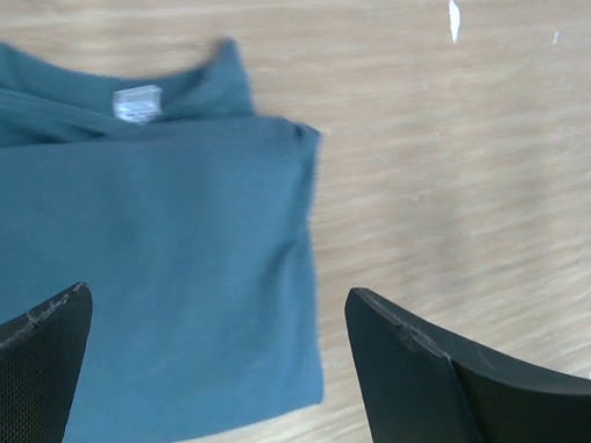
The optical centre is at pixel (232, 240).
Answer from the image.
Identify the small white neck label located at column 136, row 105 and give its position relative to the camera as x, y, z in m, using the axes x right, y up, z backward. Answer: (-0.060, 0.084, -0.284)
